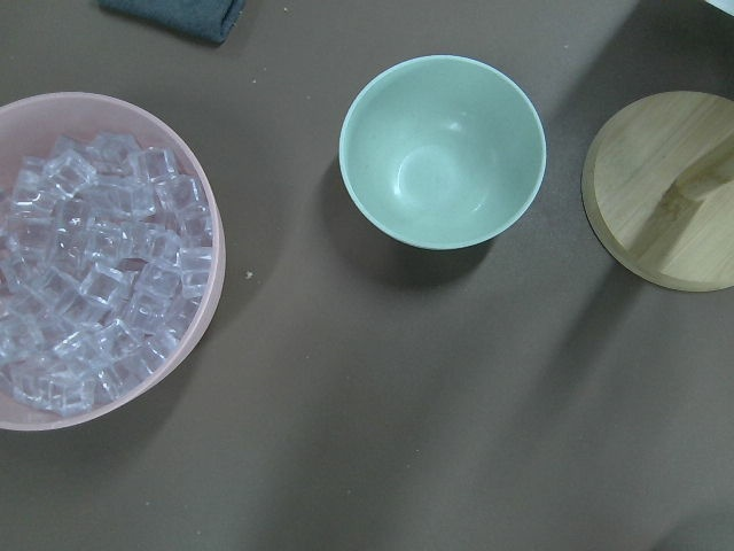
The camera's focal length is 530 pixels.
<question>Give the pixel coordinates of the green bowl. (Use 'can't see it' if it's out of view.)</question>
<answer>[443, 172]</answer>
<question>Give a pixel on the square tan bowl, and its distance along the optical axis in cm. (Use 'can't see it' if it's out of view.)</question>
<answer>can't see it</answer>
